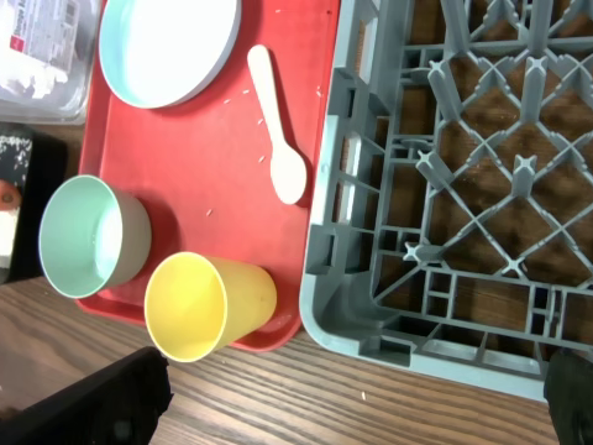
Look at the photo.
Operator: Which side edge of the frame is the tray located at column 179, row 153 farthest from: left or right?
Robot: right
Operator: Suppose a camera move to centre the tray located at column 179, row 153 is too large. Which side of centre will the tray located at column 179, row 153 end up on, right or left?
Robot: right
